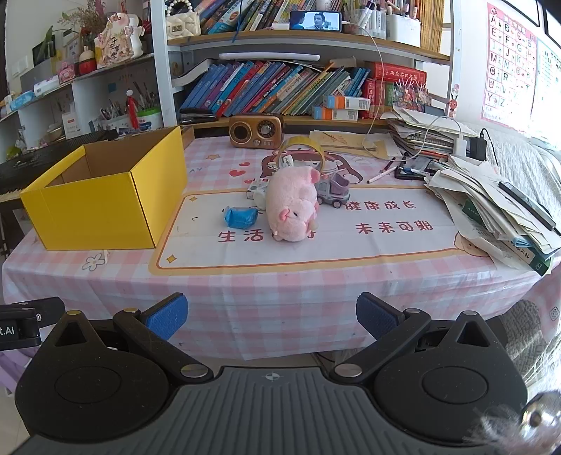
(1) What's the depth of the spot at pixel (290, 113) in this frame in cm? No need to be exact. Just the number.
Solution: 79
(2) Depth reading at the spot at pixel (319, 304) in cm? No need to be exact. Just the number.
Solution: 30
(3) need distance the spot at pixel (420, 232) to the spot at pixel (304, 192)
In cm, please. No need to be exact. Just the number.
Solution: 19
(4) Please compare the spot at pixel (304, 192) and the spot at pixel (134, 175) and say which is nearer to the camera.
Solution: spot at pixel (134, 175)
(5) how far is it the spot at pixel (319, 304) to the spot at pixel (290, 113)
In cm, please. No need to be exact. Just the number.
Solution: 68
(6) Estimate depth: the spot at pixel (198, 261). In cm, please. No need to be exact. Just the number.
Solution: 32
(7) Depth reading at the spot at pixel (437, 254) in cm? No need to be exact. Just the number.
Solution: 31
